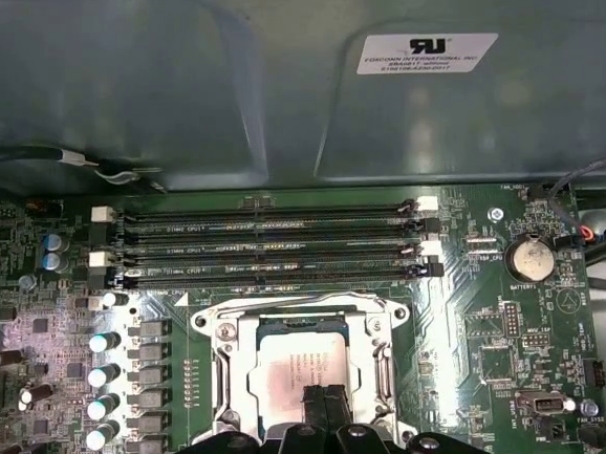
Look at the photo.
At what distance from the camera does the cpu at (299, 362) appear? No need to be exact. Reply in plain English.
The camera is 7 in from the cpu at (299, 362).
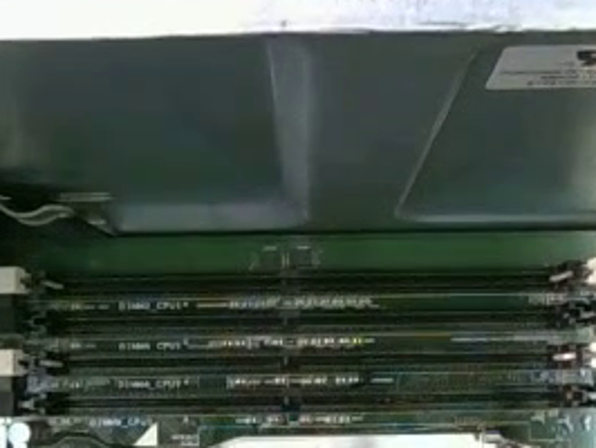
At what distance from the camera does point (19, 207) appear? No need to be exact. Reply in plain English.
The camera is 8 in from point (19, 207).
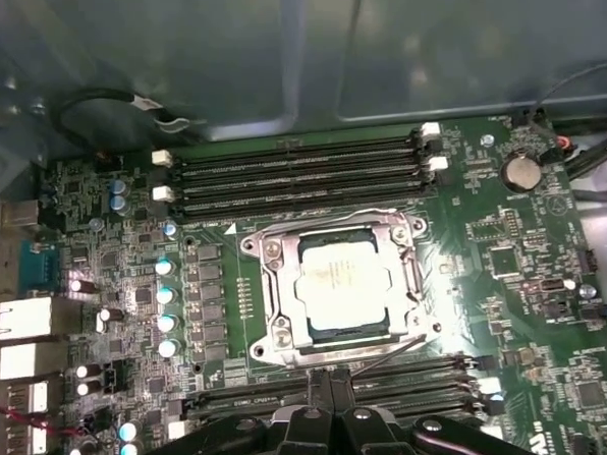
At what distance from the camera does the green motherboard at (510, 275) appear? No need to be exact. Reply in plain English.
The camera is 9 in from the green motherboard at (510, 275).
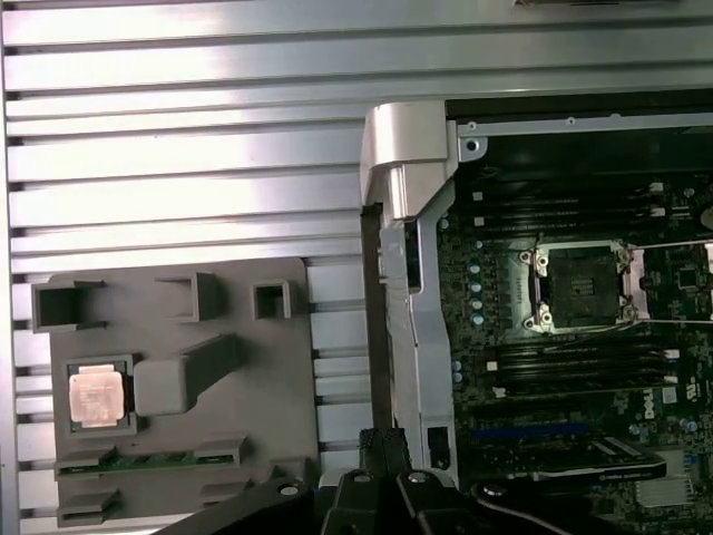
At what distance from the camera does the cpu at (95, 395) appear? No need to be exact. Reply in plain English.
The camera is 14 in from the cpu at (95, 395).
